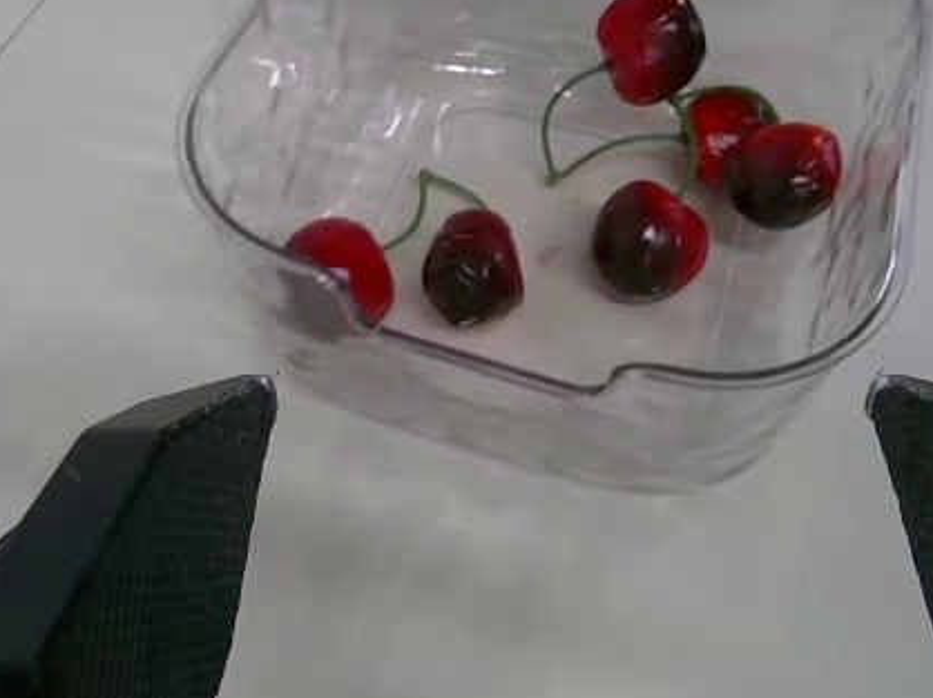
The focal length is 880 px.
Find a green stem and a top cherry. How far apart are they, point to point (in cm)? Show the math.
Green stem: at (429, 181), depth ≈ 26.9 cm
Top cherry: at (652, 32), depth ≈ 24.5 cm
Difference across the image ≈ 7.4 cm
Depth difference = 26.9 − 24.5 = 2.4 cm
Total distance = √(difference across the image² + depth difference²) = √(7.4² + 2.4²) = 7.8 cm
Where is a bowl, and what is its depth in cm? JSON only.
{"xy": [409, 43], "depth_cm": 29.1}
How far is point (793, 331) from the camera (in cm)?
24.6
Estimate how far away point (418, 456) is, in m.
0.22
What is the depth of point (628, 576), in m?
0.21
